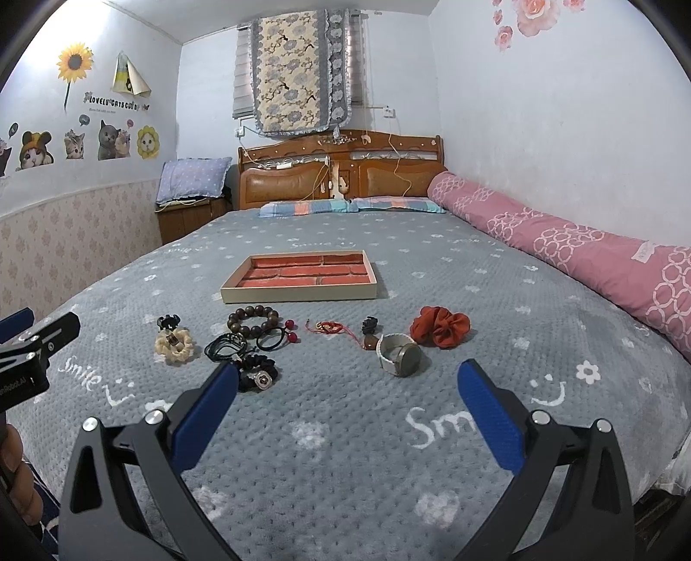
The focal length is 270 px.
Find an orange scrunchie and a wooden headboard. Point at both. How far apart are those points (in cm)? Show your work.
Orange scrunchie: pixel (440, 328), depth ≈ 36.6 cm
Wooden headboard: pixel (368, 164), depth ≈ 205.2 cm
Gap across the image ≈ 105.0 cm
Depth gap = 205.2 − 36.6 = 168.6 cm
Distance = √(gap across the image² + depth gap²) = √(105.0² + 168.6²) = 198.6 cm
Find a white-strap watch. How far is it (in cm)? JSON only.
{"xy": [406, 357], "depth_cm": 31.8}
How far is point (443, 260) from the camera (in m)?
0.755
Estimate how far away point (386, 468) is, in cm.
19.9
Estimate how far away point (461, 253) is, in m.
0.818
